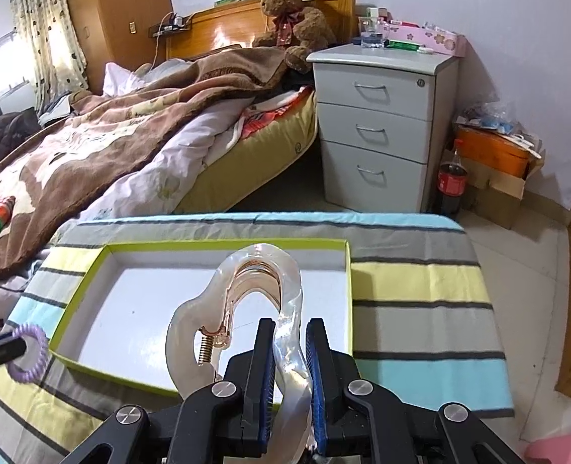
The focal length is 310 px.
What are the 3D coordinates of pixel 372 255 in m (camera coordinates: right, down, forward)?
(0.087, 0.023, 0.304)

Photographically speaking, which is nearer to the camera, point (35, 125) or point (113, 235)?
point (113, 235)

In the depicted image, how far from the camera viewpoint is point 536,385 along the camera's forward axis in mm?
532

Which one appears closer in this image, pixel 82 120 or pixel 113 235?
pixel 113 235

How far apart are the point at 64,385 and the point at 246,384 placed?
0.902 feet

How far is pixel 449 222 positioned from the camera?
0.325m

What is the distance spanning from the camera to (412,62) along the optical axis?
0.713 meters

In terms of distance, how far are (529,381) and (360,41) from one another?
119.8 centimetres

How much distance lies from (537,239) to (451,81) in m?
0.674

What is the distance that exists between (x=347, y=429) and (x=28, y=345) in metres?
0.390

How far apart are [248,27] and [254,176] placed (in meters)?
1.058

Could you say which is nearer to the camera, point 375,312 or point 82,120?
point 375,312

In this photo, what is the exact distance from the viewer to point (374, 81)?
2.579 ft

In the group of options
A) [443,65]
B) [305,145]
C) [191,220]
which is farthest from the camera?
[305,145]

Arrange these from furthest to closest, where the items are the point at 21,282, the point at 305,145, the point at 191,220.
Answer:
the point at 305,145, the point at 21,282, the point at 191,220

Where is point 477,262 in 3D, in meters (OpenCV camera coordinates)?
(0.199, 0.028, 0.276)

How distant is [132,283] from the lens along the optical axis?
312 mm

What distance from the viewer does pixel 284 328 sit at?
0.355ft

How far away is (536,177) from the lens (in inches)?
37.65

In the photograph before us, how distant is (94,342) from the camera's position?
0.256 meters

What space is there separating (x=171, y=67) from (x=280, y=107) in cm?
106.7

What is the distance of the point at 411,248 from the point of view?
0.302 metres

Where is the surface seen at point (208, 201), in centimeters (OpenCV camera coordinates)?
(-20.5, -8.3, 81.2)
